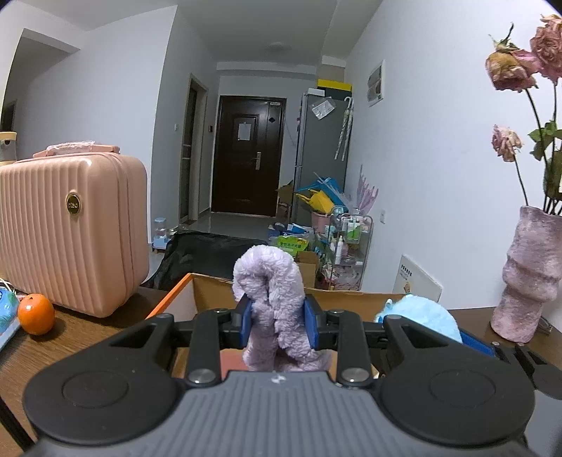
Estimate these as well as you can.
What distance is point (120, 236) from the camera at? Looks like 319 mm.
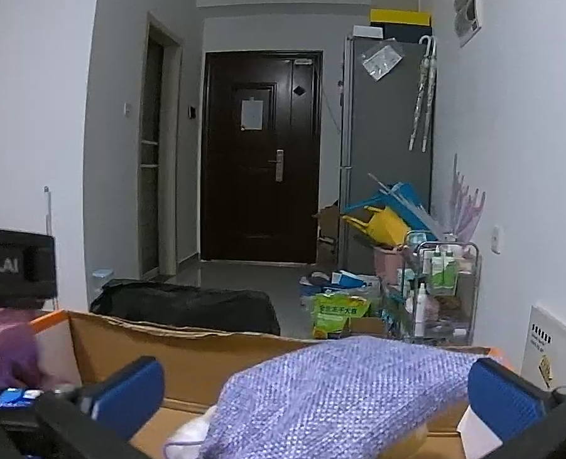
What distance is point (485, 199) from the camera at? Looks like 1718 mm.
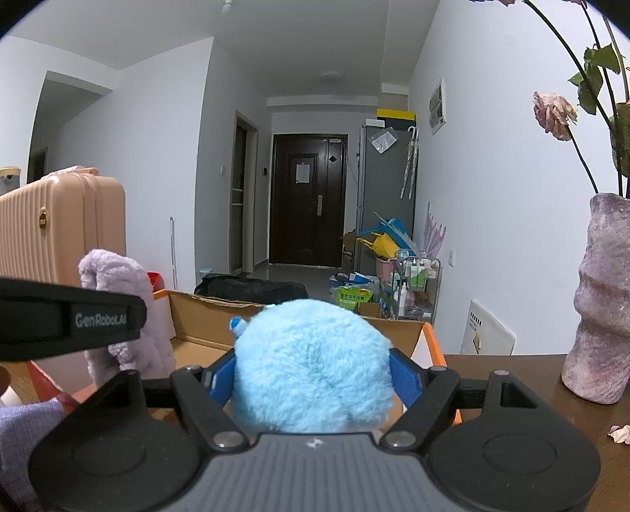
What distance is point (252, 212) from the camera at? Looks like 3860 mm.
